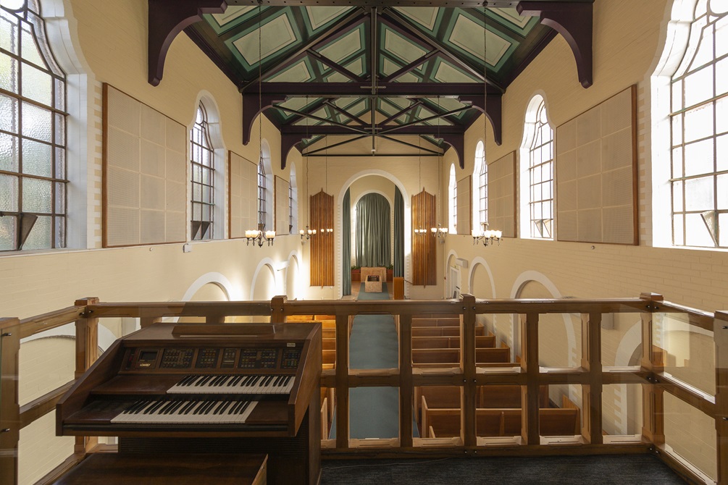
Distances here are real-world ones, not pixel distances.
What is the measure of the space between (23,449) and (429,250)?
42.9 feet

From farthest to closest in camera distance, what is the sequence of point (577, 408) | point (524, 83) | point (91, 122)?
1. point (524, 83)
2. point (577, 408)
3. point (91, 122)

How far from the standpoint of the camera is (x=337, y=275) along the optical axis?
603 inches

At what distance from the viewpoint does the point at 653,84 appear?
152 inches

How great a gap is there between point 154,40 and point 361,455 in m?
5.19

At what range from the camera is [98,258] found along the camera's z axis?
3.85 meters

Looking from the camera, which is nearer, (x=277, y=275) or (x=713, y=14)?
(x=713, y=14)

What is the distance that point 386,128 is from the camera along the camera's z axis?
1102cm

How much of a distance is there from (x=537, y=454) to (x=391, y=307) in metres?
1.22

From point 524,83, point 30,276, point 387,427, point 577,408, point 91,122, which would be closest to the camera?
point 30,276

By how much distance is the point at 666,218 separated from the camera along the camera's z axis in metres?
3.85

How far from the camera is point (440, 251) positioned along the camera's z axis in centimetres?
1490

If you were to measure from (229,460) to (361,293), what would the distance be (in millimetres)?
15015

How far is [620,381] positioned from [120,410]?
2.66 metres

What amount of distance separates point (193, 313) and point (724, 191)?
417 centimetres

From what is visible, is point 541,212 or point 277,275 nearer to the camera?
point 541,212

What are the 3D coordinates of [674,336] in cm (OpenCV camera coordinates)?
(175, 53, 220)

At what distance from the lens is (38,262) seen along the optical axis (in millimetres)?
3121

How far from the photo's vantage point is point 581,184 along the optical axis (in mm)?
5148

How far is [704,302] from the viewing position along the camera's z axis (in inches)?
126

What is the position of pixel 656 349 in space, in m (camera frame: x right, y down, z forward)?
(1.70, 0.62, 2.26)

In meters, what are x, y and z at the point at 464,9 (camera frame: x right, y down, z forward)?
(1.63, -3.78, 6.31)

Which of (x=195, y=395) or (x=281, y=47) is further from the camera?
(x=281, y=47)
